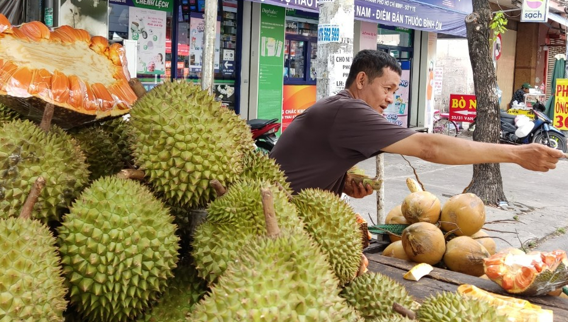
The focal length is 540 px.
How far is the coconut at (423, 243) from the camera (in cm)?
286.3
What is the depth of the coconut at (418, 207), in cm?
324.2
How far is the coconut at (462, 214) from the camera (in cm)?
318.2
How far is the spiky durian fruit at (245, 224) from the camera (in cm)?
144.1
